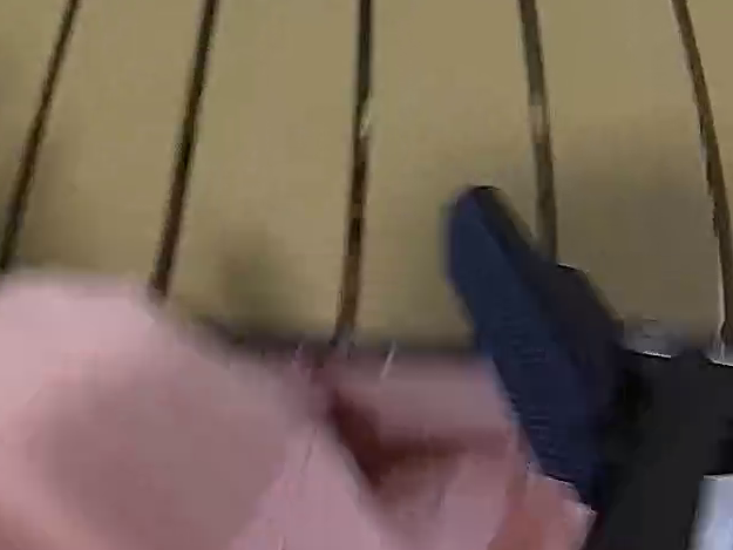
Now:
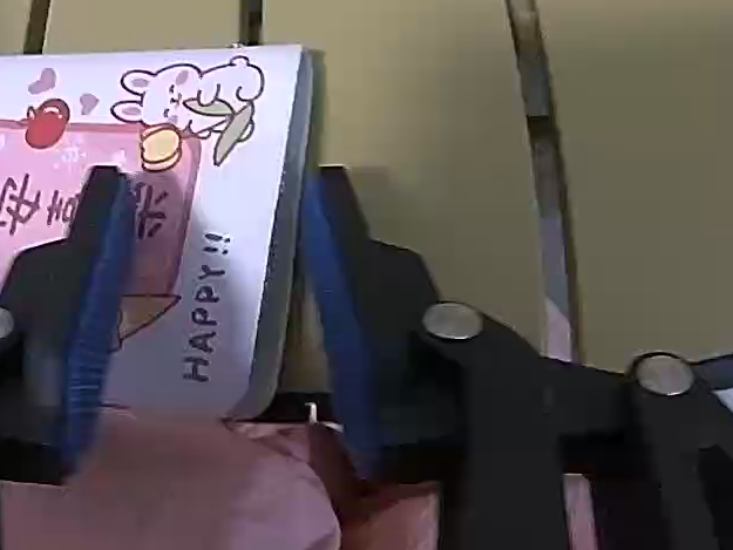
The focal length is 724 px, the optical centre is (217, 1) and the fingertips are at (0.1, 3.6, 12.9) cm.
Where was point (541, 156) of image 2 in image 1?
[542, 219]
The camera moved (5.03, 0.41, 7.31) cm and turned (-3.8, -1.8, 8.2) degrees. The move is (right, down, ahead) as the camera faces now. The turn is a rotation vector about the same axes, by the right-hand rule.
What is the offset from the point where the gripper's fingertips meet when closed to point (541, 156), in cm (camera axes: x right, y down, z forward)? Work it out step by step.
Same point in image 1: (542, 219)
Lens distortion: too large to triangulate
Depth ≈ 12.5 cm
Right of the camera ≈ 6.1 cm
Down from the camera ≈ 2.9 cm
Offset = (right, down, depth) − fingertips = (6.1, 2.9, 12.5) − (0.1, 3.6, 12.9) = (6.0, -0.7, -0.4) cm
Would closing now pinch that exact spot? no
